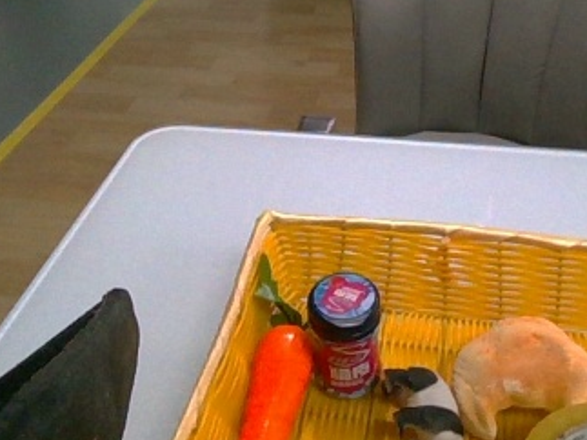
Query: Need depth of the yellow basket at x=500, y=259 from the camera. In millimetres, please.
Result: 546 millimetres
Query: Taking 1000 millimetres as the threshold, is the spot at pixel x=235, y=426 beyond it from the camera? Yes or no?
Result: no
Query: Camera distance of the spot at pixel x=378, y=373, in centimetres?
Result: 50.6 centimetres
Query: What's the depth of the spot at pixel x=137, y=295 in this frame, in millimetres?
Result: 634 millimetres
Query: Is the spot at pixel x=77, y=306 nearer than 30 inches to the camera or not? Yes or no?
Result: yes
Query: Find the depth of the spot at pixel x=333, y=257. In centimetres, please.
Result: 56.7 centimetres
